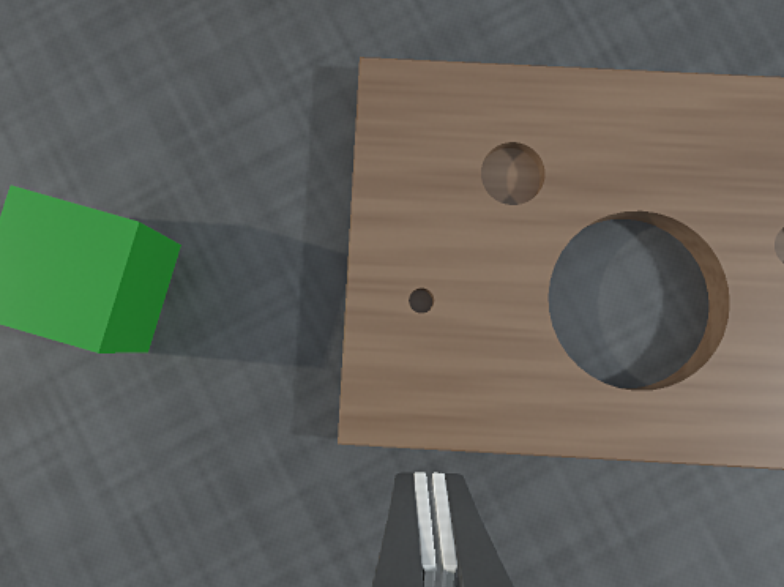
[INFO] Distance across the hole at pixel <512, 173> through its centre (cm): 1.8 centimetres
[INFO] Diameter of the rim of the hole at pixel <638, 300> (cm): 5.0 centimetres
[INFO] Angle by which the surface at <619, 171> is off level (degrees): 0 degrees
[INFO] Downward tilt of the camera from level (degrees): 84 degrees
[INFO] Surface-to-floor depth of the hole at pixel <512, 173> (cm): 0.5 centimetres
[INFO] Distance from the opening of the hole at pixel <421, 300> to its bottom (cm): 0.5 centimetres
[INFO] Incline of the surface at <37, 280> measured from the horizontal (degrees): 0 degrees
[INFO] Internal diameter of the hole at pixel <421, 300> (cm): 0.7 centimetres
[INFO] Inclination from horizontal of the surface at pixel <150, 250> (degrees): 90 degrees
